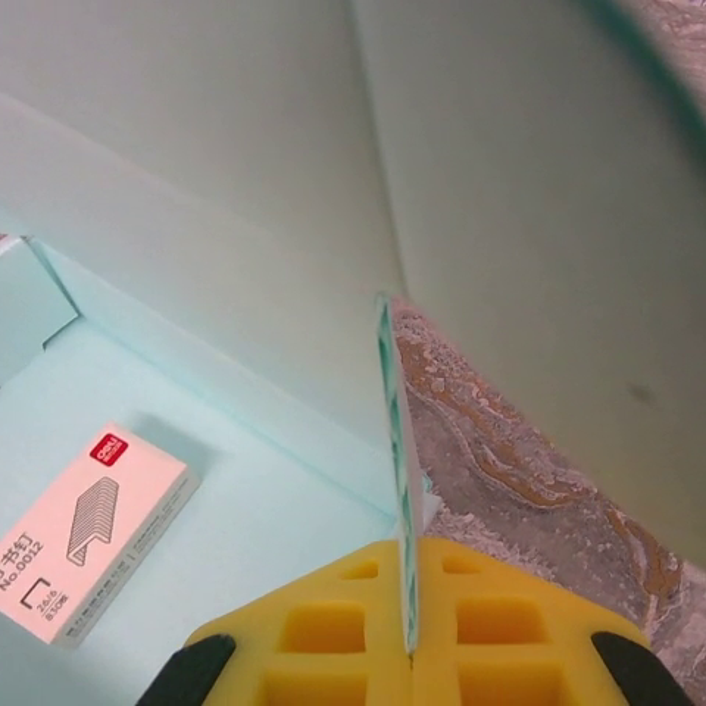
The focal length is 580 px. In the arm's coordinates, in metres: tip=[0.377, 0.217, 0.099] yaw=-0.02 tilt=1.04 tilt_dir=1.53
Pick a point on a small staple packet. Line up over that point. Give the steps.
Small staple packet: pixel (80, 531)
Spot straight below the gripper: (405, 644)
Gap right in the image: about -0.090 m
Gap up in the image: about 0.026 m
Image right, in the arm's axes = (cos(yaw), sin(yaw)) = (cos(-0.02), sin(-0.02)) = (1.000, -0.020)
Image up, in the arm's axes = (-sin(yaw), cos(yaw)) = (0.020, 1.000)
Move = gap right * image right + gap up * image up = -0.090 * (1.000, -0.020) + 0.026 * (0.020, 1.000) = (-0.089, 0.028) m
Target = tip + move = (0.377, 0.217) + (-0.089, 0.028) = (0.288, 0.245) m
Distance to move = sqrt((-0.089)^2 + 0.028^2) = 0.093 m
Lined up before the move (within 0.02 m)? 0.093 >= 0.02, so no
